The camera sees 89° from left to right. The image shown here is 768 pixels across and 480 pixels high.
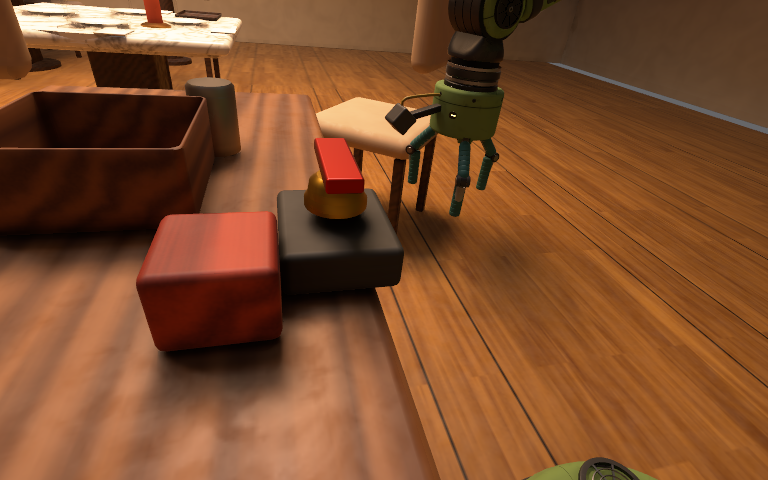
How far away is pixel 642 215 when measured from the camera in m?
2.42

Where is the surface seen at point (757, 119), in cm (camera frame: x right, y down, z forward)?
(465.8, -150.3, 492.0)

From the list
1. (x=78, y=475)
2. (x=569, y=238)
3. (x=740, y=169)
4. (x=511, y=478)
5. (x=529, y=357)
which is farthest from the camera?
(x=740, y=169)

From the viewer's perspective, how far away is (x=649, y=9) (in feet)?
20.46

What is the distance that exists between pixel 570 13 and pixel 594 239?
7589 millimetres

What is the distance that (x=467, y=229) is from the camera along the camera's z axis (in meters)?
2.08

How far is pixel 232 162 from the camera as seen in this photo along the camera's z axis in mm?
580

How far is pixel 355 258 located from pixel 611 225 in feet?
7.71

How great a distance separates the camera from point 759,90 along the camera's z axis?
4883 millimetres

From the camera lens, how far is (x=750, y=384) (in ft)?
4.48

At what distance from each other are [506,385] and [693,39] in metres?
6.78

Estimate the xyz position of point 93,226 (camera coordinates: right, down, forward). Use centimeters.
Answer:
(-29.2, -1.4, 39.7)

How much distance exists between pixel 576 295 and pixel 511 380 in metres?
0.62

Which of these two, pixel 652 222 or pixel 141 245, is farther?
pixel 652 222

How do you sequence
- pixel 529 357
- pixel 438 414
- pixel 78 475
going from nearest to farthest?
1. pixel 78 475
2. pixel 438 414
3. pixel 529 357

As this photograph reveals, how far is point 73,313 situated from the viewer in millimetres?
311

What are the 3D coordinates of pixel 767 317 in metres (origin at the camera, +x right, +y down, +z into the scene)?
(1.641, 0.332, 1.688)

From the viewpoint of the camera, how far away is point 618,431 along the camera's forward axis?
1165 millimetres

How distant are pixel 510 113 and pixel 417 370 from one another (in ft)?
12.15

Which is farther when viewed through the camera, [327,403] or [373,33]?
[373,33]

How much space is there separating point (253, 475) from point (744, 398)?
171.9 centimetres

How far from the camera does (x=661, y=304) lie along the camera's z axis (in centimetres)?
169.6

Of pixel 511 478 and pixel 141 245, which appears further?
pixel 511 478
